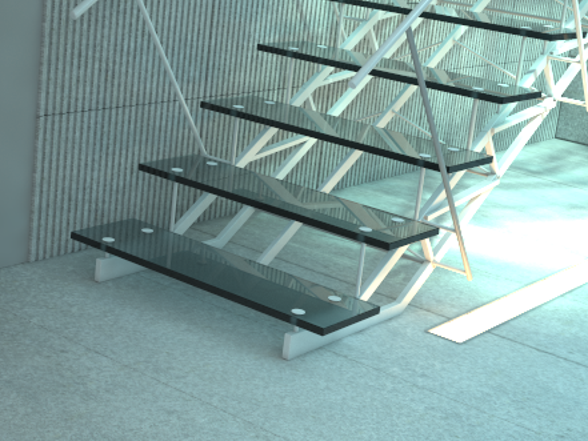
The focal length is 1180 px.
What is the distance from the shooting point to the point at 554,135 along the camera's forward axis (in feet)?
18.7

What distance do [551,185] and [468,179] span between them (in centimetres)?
34

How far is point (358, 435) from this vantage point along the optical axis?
242cm

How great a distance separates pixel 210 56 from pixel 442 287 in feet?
3.19

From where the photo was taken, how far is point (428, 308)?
126 inches

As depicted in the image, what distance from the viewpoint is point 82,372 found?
8.37 ft

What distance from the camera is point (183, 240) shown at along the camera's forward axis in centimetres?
315

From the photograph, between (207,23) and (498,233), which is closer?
(207,23)

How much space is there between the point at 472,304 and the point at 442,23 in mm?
1663

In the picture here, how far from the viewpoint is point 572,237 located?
4.04m

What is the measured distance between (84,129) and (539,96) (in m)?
1.25

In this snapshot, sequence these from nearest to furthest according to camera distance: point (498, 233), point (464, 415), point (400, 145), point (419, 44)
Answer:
1. point (464, 415)
2. point (400, 145)
3. point (498, 233)
4. point (419, 44)

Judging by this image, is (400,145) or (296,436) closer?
(296,436)

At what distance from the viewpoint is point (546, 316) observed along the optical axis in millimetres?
3236

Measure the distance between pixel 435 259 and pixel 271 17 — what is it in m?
1.03

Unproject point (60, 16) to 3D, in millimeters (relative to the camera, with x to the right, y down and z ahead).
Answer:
(-605, -529, 3035)

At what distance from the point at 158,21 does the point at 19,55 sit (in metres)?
0.49

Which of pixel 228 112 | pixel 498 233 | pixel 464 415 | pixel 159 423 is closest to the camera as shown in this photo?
pixel 159 423

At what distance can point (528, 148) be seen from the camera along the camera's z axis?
213 inches

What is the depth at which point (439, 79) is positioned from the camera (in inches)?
128

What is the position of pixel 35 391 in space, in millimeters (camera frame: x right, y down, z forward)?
(-532, 350, 2438)

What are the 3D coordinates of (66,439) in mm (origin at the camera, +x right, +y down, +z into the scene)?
(-433, 414, 2258)

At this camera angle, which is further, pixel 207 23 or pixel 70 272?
pixel 207 23
